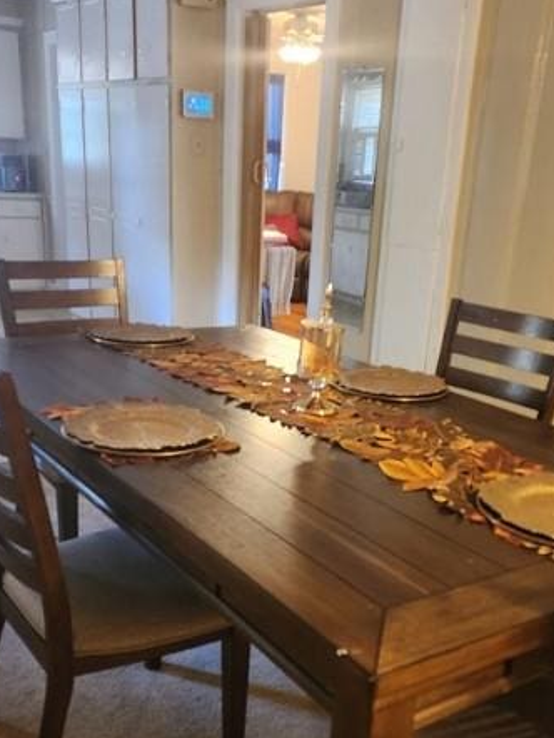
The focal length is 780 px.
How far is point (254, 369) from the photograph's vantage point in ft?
6.81

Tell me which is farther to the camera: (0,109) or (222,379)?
(0,109)

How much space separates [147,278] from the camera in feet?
17.1

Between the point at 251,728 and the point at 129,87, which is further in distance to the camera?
the point at 129,87

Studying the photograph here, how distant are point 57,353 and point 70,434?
2.38 feet

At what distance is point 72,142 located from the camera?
234 inches

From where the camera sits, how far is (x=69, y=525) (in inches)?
94.6

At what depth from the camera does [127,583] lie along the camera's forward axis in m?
1.58

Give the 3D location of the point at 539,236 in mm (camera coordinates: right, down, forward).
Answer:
(1062, -524, 3202)

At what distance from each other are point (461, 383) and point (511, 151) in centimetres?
148

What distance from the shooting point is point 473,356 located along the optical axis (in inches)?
86.9

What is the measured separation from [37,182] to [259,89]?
10.7 ft

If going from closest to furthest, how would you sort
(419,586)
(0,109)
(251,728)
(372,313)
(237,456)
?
(419,586) < (237,456) < (251,728) < (372,313) < (0,109)

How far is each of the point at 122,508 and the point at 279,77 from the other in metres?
7.60

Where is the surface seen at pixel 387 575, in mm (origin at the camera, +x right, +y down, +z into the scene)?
(150, 279, 1017)

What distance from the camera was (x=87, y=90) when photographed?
18.4 feet

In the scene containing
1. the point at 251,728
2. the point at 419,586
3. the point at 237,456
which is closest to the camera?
the point at 419,586

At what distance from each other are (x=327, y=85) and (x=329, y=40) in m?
0.20

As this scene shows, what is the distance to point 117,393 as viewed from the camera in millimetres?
1817

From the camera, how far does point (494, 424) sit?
173 centimetres

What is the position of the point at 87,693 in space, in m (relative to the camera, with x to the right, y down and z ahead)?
(-0.48, 0.82, 1.88)

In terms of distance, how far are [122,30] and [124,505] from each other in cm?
446

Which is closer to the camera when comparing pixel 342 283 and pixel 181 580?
pixel 181 580
